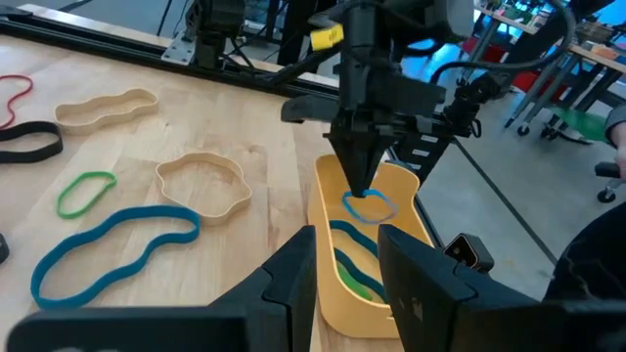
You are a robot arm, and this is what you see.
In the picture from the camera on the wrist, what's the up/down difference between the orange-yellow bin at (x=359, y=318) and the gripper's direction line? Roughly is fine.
14 centimetres down
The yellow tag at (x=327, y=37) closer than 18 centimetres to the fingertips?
Nope
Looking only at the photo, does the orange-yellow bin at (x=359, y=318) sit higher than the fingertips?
Nope
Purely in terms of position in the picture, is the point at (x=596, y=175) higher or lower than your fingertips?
Higher
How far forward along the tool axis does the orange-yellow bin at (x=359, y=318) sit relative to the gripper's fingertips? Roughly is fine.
Around 11 centimetres
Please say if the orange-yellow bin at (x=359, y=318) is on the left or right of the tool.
Right
